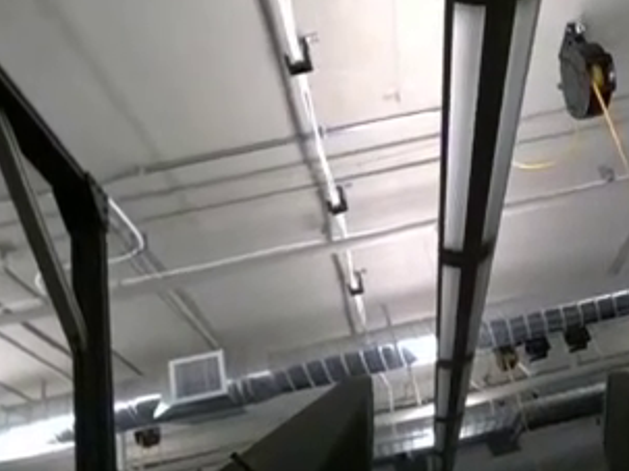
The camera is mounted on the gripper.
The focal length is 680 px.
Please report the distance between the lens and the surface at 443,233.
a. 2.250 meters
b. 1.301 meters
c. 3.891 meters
a
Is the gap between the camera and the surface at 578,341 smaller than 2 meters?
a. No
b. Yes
a
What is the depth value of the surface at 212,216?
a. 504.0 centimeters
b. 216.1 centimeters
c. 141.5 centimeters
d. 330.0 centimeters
d
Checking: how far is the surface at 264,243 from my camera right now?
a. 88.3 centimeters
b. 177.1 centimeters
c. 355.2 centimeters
c
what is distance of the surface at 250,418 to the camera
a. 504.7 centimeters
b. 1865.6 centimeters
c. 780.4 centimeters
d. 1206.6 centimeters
a
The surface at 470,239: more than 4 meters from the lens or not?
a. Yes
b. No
b
